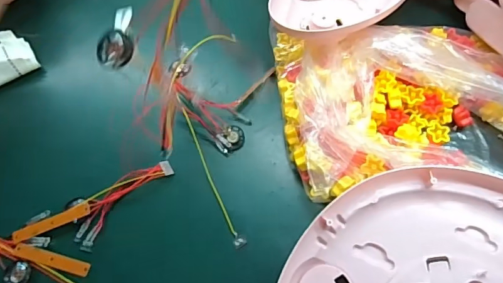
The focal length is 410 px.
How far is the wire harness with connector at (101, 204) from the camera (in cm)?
44.1
